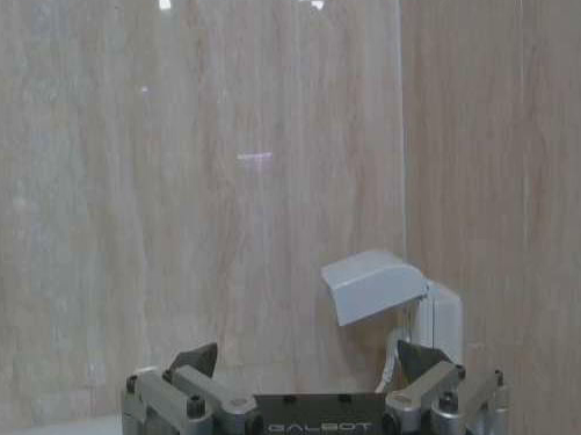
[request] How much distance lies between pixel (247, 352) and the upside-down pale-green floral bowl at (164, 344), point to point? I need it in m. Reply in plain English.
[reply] I can't answer that: there isn't an upside-down pale-green floral bowl in the photo.
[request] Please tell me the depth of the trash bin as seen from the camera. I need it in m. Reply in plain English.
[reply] I can't see the trash bin here.
[request] Quick one: depth of the small white wall box? I need it in m. Reply in plain English.
[reply] Estimated at 0.362 metres.
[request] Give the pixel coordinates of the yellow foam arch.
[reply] No yellow foam arch in view, so I can't say.
